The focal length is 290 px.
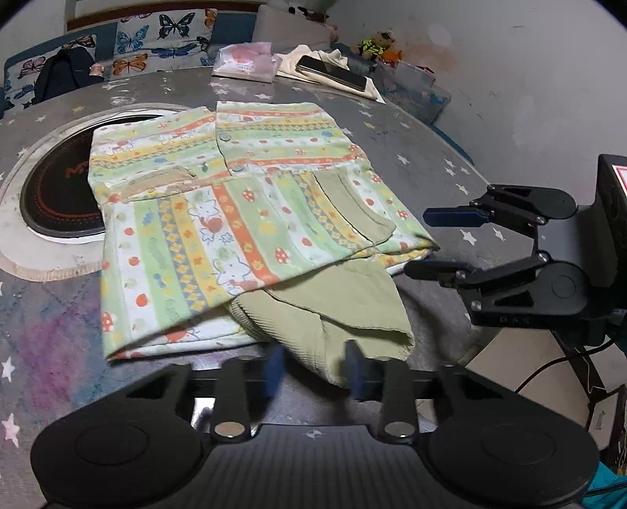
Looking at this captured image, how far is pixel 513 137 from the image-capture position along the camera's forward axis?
1160 mm

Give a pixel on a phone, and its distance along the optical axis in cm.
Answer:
[333,73], 54.0 cm

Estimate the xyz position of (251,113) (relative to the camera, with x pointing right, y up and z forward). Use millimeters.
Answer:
(-87, 225, 351)

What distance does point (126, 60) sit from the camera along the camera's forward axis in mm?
1002

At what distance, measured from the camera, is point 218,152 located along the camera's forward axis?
287mm

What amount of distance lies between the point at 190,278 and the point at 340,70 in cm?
62.8

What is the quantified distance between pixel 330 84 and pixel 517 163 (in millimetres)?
1263

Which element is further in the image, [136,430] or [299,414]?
[299,414]

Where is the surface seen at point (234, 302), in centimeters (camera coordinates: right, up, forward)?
(-5.0, -1.7, 17.5)

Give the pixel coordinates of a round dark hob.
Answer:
(55, 196)

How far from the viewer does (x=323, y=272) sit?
0.213 metres

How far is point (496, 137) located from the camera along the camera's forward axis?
1.240m

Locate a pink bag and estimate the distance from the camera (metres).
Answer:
[247,65], 0.433 metres

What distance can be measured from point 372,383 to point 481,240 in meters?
0.313

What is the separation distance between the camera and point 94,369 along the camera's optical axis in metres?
0.133

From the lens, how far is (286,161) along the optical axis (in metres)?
0.299

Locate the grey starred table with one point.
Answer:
(51, 321)

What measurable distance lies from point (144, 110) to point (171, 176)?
0.194m

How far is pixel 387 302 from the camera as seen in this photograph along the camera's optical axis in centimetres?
20.1

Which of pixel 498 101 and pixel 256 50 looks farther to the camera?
pixel 498 101

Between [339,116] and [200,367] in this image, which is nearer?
[200,367]
